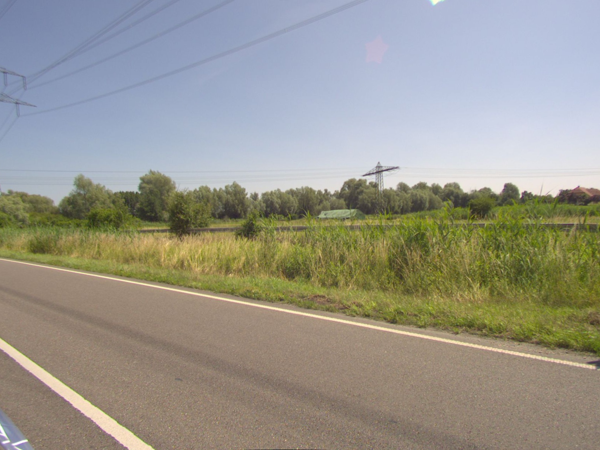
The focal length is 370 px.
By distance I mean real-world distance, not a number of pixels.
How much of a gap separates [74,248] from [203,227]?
9.15 meters

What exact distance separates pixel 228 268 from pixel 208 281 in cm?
219

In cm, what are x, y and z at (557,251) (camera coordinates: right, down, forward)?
(526, 52, 787)

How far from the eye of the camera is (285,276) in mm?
10296

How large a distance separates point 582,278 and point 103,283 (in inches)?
425

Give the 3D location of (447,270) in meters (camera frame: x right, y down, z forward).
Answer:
(3.08, 0.92, 7.96)

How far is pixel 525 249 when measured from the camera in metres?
7.95

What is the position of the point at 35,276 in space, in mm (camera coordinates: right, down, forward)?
(-8693, 1629, 11979)

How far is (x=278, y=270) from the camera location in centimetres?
1040

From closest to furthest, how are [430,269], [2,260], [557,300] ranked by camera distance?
[557,300]
[430,269]
[2,260]

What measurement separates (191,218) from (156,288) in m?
18.6

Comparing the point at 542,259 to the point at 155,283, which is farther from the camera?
the point at 155,283

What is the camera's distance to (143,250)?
15.1 metres

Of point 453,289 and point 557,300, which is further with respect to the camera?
point 453,289

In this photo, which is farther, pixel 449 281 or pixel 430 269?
pixel 430 269

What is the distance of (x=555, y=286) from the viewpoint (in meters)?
6.58

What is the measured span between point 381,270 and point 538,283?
3.02m

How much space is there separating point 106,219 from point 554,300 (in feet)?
119

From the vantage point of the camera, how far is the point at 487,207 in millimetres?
74733

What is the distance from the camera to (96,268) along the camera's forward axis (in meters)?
13.1

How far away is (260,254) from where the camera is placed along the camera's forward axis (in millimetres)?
12067

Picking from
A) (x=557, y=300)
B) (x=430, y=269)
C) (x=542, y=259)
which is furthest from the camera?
(x=430, y=269)

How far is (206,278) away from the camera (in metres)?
10.9
